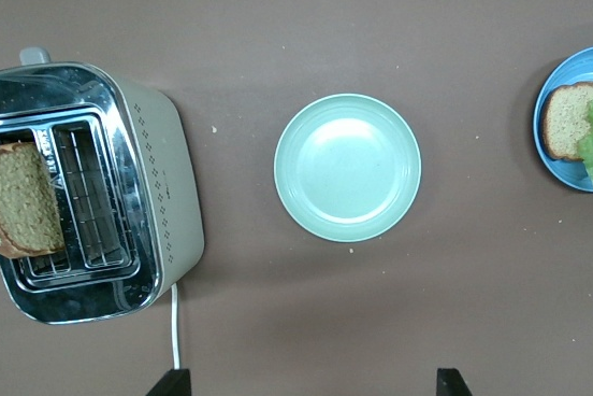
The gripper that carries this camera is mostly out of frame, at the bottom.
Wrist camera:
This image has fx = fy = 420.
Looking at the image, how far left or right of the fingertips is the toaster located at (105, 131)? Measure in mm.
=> left 211 millimeters
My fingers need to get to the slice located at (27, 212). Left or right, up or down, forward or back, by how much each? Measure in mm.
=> left 281 millimeters, then up 50 millimeters, then forward 222 millimeters
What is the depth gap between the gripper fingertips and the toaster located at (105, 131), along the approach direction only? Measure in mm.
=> 233 millimeters
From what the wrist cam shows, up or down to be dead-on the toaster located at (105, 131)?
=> up
